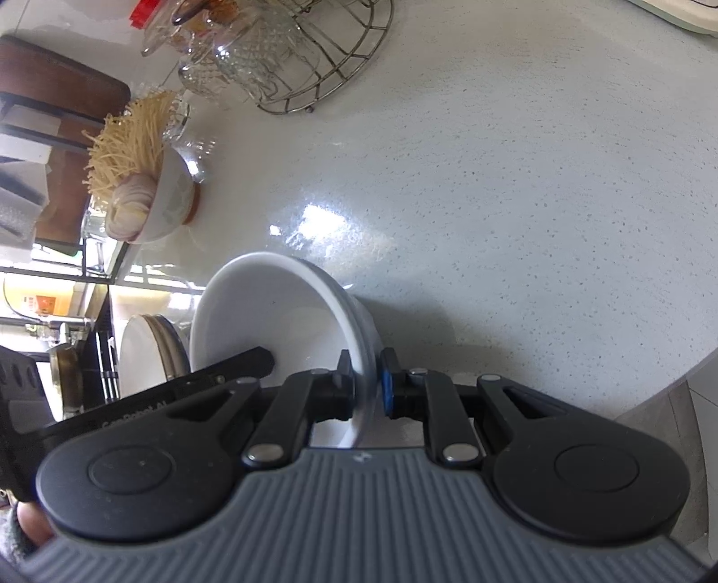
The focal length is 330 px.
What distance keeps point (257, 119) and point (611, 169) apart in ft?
0.995

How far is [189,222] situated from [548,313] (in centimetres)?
36.3

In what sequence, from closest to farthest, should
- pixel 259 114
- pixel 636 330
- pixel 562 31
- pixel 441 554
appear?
1. pixel 441 554
2. pixel 636 330
3. pixel 562 31
4. pixel 259 114

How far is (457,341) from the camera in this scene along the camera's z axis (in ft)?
0.558

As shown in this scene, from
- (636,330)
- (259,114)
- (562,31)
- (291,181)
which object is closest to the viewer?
(636,330)

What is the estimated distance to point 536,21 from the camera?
0.503 feet

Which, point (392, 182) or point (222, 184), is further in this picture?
point (222, 184)

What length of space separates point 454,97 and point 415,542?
218 millimetres

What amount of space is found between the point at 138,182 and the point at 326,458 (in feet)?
1.019

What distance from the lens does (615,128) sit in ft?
0.423

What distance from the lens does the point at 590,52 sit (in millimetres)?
134

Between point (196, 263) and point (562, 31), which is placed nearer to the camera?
point (562, 31)

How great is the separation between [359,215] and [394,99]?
0.087m

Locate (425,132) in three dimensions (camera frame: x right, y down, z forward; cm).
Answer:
(3.9, -9.0, 19.4)

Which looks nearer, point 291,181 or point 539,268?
point 539,268

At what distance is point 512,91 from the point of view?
164mm

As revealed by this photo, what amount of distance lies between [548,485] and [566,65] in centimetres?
21.3

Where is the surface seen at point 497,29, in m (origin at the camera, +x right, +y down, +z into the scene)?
(0.092, -0.169, 0.169)

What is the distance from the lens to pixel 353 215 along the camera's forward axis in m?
0.216

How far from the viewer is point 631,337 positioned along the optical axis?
0.120 m

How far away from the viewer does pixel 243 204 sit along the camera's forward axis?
0.285 m

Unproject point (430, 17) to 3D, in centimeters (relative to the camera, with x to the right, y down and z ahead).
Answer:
(5.2, -20.2, 19.9)

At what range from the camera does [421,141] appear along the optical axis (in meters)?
0.194
